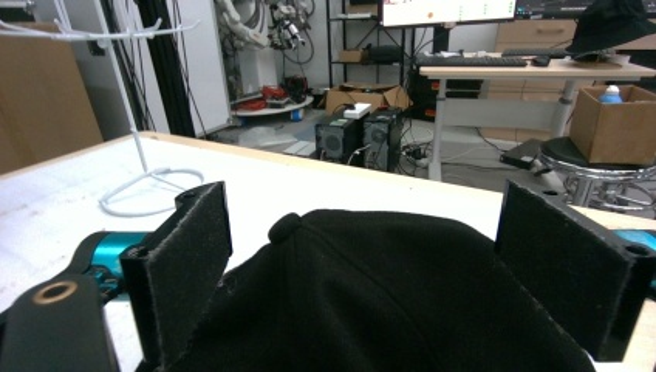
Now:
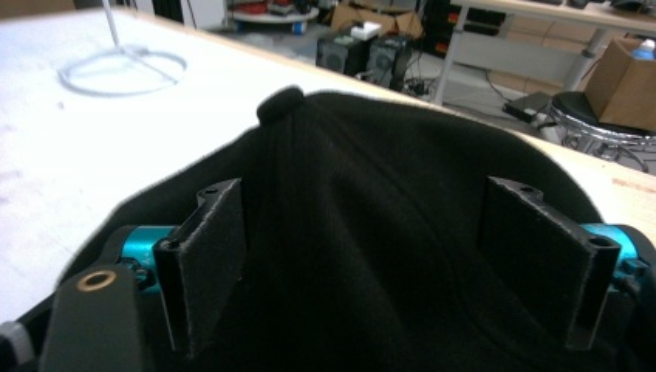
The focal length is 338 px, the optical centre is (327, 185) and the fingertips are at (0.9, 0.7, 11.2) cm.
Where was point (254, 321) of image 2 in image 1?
out of view
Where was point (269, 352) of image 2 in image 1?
out of view
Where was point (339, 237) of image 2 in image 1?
[332, 325]
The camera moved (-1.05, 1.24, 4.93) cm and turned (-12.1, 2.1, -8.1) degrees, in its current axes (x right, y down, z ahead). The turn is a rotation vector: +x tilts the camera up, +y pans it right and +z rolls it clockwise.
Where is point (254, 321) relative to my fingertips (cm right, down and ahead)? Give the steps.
Same point in image 1: out of view, so can't triangulate
Estimated depth ≈ 15.4 cm
Right of the camera = (x − centre x) × depth / focal length = (254 − 327) × 15.4 / 338 = -3.3 cm
Down from the camera = (y − centre y) × depth / focal length = (321 − 185) × 15.4 / 338 = 6.2 cm
Offset = (right, down, depth) − fingertips = (-3.3, 6.2, 15.4) − (0.9, 0.7, 11.2) = (-4.2, 5.5, 4.2) cm
Would the fingertips close on that exact spot? no
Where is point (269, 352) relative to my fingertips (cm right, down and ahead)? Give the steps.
Same point in image 1: out of view, so can't triangulate
Estimated depth ≈ 15.2 cm
Right of the camera = (x − centre x) × depth / focal length = (269 − 327) × 15.2 / 338 = -2.6 cm
Down from the camera = (y − centre y) × depth / focal length = (352 − 185) × 15.2 / 338 = 7.5 cm
Offset = (right, down, depth) − fingertips = (-2.6, 7.5, 15.2) − (0.9, 0.7, 11.2) = (-3.5, 6.8, 4.0) cm
Would the fingertips close on that exact spot? no
